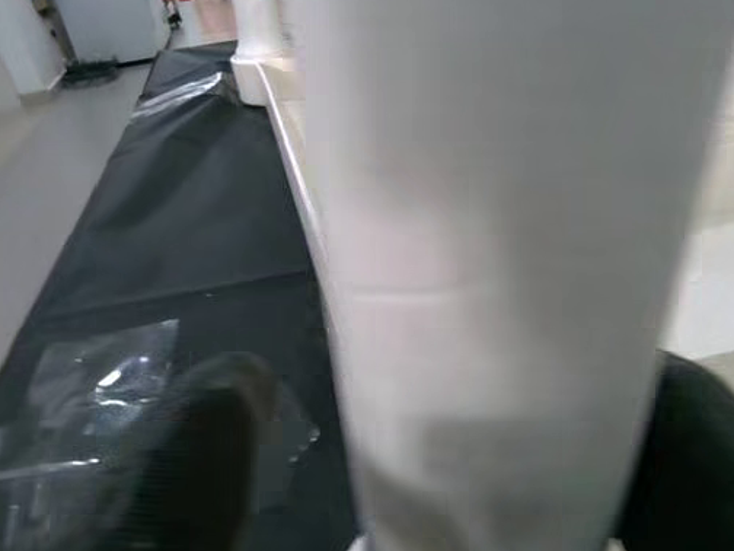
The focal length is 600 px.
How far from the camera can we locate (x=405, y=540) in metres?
0.07

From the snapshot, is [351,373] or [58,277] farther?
[58,277]

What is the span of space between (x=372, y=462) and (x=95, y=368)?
0.664 feet

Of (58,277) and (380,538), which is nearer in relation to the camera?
(380,538)

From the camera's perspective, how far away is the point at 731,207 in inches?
10.65

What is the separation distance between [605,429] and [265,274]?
23.3cm

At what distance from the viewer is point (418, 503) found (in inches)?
2.68

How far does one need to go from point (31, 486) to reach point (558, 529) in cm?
17.9

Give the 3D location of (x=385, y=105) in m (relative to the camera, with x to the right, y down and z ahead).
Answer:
(0.002, -0.014, 0.050)

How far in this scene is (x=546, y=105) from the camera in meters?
0.05

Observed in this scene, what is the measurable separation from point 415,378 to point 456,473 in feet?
0.04

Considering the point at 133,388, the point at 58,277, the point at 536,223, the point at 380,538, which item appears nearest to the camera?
the point at 536,223

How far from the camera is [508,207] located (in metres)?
0.05

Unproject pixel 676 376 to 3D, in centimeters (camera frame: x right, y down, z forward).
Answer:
(4.0, 1.3, 7.4)

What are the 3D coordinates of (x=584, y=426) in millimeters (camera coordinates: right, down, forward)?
(23, 16, 61)

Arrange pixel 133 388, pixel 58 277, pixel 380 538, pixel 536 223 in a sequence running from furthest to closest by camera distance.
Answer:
pixel 58 277 > pixel 133 388 > pixel 380 538 > pixel 536 223

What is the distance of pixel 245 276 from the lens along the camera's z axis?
11.17 inches

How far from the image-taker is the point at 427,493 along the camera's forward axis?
0.07 metres

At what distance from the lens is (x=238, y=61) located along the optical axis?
0.52m

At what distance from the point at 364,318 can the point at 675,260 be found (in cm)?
3.1

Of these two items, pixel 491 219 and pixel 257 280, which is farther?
pixel 257 280

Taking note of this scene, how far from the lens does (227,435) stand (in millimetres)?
78
